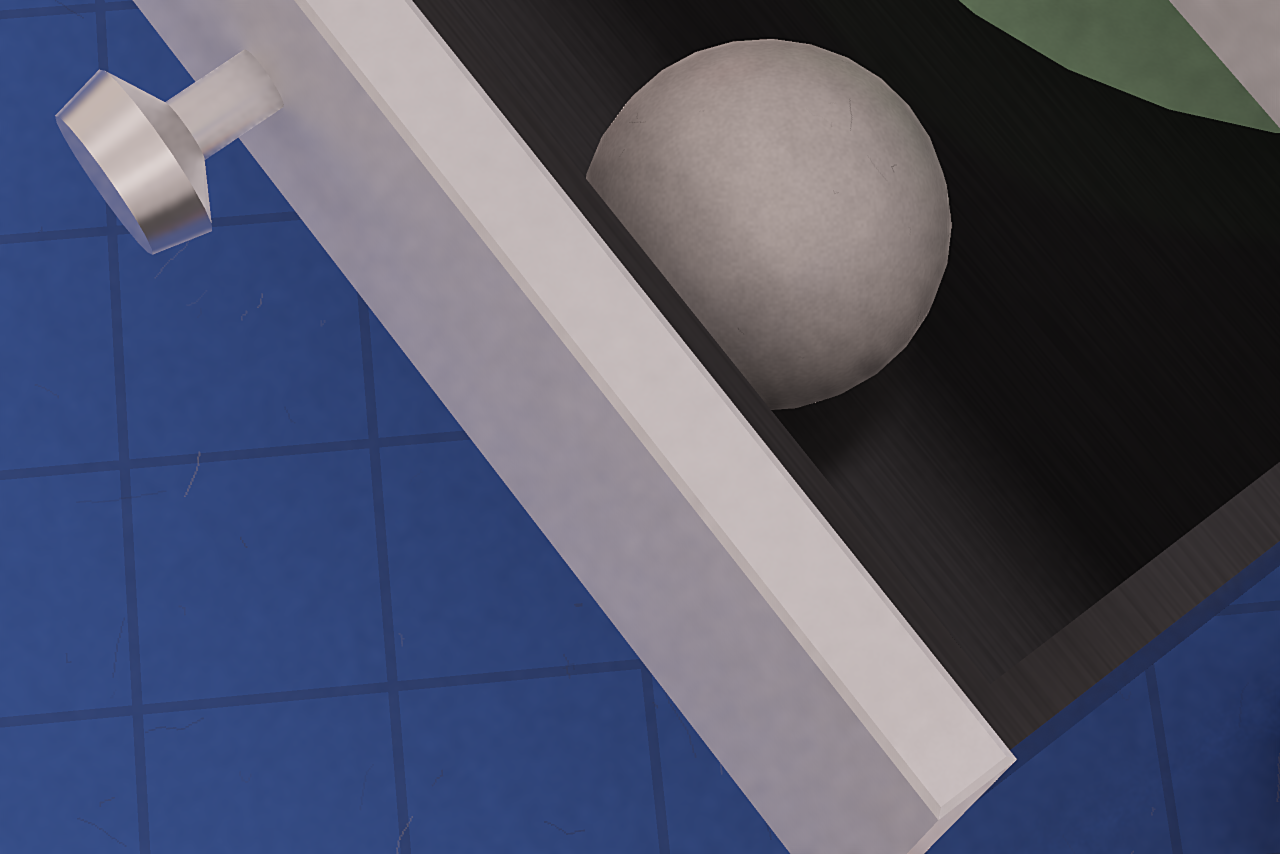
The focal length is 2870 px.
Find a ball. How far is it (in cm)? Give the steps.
Location: (783, 210)
Edge pixels: (681, 60), (907, 342)
Size in pixels = √((907 - 681)² + (342 - 60)²) = 361 px
Physical size ≈ 5.4 cm
Depth = focal length × physical size / size in pixels = 2870 × 5.4 / 361 = 42.9 cm
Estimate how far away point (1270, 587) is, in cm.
59.4
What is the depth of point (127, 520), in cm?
58.8
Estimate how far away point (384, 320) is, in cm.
46.0
